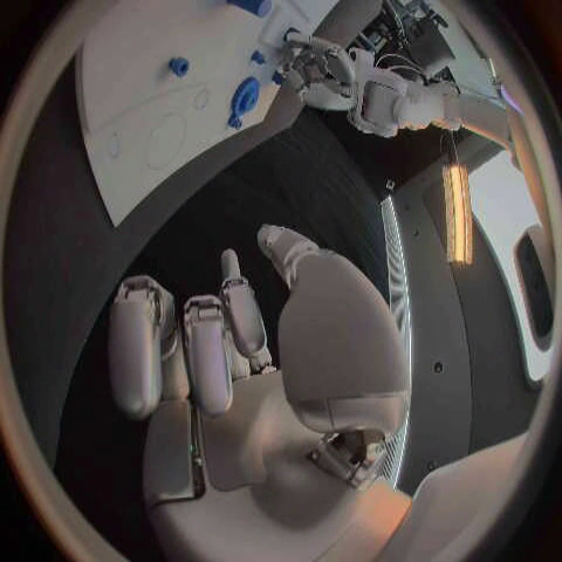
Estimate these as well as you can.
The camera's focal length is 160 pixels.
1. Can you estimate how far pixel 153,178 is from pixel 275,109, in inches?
They're about 15.6 inches apart.
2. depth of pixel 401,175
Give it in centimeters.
Close to 236.8 centimeters.
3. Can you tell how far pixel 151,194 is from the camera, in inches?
Estimated at 6.9 inches.
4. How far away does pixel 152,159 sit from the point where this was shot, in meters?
It's roughly 0.128 meters from the lens.
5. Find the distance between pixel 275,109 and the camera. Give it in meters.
The depth is 0.359 meters.
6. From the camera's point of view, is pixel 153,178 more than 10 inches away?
nope
